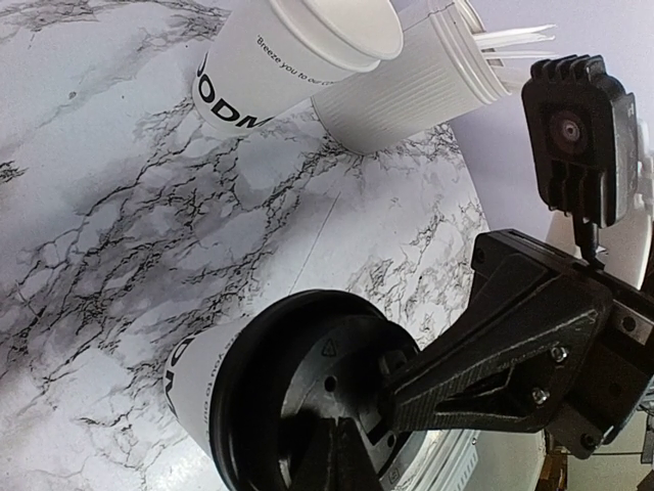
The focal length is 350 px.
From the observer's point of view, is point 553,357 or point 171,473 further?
point 171,473

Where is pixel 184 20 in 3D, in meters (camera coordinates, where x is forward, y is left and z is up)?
(0.212, 0.117, 0.181)

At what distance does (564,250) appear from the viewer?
0.14m

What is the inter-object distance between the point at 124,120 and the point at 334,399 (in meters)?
0.20

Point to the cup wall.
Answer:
[194, 377]

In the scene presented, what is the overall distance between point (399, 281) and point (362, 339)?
236 mm

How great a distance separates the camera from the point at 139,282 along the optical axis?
171 millimetres

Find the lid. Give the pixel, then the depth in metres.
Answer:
[297,377], 0.088 metres

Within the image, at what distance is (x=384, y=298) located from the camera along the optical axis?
0.32 metres

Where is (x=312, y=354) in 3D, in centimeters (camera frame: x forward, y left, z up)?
(9.2, 0.6, -2.8)

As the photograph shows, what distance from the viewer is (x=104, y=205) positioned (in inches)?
6.39

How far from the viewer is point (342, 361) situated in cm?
10.0

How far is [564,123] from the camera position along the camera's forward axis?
0.285 ft

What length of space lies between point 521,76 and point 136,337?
301 mm

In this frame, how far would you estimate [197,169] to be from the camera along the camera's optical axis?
208mm

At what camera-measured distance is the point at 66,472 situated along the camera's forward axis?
11.6 cm

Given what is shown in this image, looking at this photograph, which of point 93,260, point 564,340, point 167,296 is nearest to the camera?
point 564,340

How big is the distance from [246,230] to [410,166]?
0.796 ft

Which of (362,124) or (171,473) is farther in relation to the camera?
(362,124)

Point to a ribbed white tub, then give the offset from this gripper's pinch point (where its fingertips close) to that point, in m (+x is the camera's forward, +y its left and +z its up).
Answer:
[409,92], offset (0.152, -0.058, 0.177)
